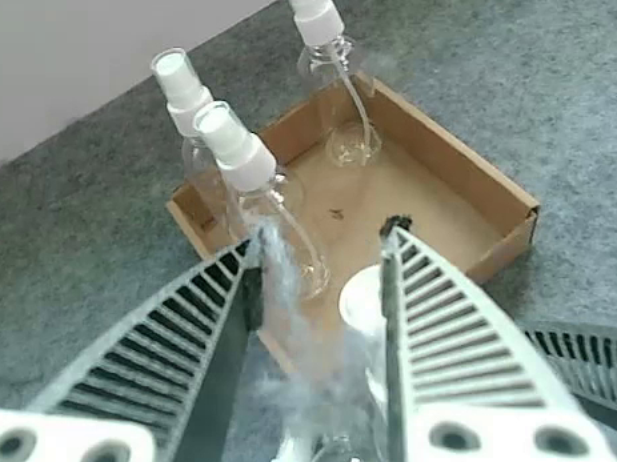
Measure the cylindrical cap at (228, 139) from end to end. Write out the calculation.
Real size: about 4.5 cm
Edges: (203, 107), (262, 184)
Apparent size = sqrt((262 - 203)^2 + (184 - 107)^2) = 97 px
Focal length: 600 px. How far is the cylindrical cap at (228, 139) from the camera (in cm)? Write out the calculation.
Depth = focal length * real size / apparent size = 600 * 4.5 / 97 = 27.8 cm
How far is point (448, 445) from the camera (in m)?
0.076
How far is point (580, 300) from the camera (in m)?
0.315
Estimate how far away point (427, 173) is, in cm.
38.2
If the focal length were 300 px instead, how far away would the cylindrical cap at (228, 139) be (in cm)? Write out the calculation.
Depth = focal length * real size / apparent size = 300 * 4.5 / 97 = 13.9 cm
